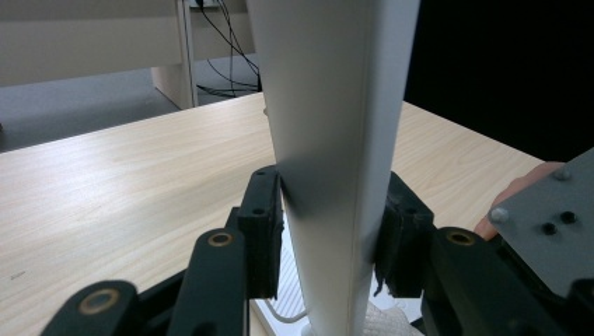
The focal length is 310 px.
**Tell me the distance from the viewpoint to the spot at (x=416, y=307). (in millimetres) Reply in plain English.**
From the lens, the spot at (x=416, y=307) is about 234mm away.

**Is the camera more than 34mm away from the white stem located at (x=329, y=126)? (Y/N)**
Y

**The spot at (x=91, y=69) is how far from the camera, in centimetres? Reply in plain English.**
In camera coordinates, the spot at (x=91, y=69) has a depth of 135.5cm.

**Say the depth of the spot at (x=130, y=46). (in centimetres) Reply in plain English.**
The range from the camera to the spot at (x=130, y=46) is 141.1cm.

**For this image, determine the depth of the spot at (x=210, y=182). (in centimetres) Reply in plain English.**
Along the camera's viewing axis, the spot at (x=210, y=182) is 35.2cm out.

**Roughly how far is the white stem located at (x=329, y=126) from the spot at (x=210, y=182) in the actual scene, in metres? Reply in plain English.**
The white stem located at (x=329, y=126) and the spot at (x=210, y=182) are 0.305m apart.

